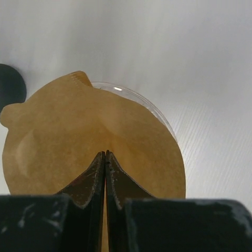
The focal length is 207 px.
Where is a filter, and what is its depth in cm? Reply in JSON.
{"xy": [95, 142], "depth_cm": 15.8}
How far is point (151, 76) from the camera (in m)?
0.32
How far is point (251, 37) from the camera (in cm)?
28.9
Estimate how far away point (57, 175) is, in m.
0.15
